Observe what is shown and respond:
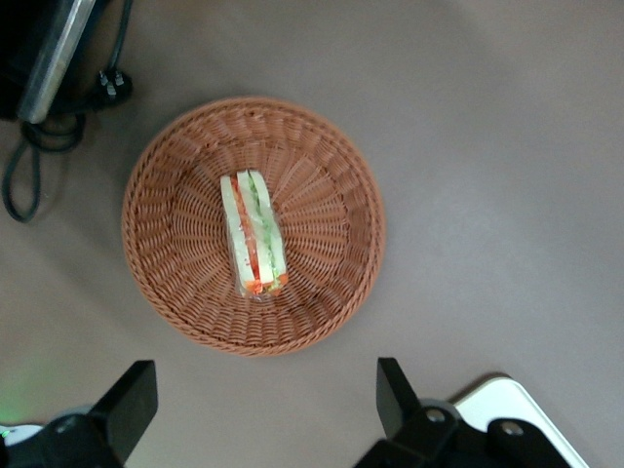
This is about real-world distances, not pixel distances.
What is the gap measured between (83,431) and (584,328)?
1.898ft

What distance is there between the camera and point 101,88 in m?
0.403

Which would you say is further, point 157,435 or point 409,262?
point 157,435

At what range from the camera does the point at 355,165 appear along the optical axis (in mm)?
416

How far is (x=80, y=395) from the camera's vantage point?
20.59 inches

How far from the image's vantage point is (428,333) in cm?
50.1

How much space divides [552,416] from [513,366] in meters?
0.097

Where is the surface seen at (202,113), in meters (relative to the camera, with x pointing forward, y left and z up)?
(0.405, 0.121, 0.135)

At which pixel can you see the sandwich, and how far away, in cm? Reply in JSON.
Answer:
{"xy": [254, 239], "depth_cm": 40.6}

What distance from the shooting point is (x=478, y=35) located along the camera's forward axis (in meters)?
0.434

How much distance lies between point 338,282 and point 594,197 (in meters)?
0.334

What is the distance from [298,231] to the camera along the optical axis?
464 mm

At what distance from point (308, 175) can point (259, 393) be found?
30.4 centimetres

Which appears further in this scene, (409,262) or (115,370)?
(115,370)

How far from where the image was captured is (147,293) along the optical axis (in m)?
0.433

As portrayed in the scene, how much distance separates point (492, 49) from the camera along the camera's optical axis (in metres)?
0.437

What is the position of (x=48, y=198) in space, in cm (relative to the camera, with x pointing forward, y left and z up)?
(47.3, 33.6, 5.1)

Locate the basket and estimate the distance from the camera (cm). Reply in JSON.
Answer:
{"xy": [331, 224], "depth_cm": 46.3}

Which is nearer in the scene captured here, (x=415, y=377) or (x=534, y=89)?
(x=534, y=89)
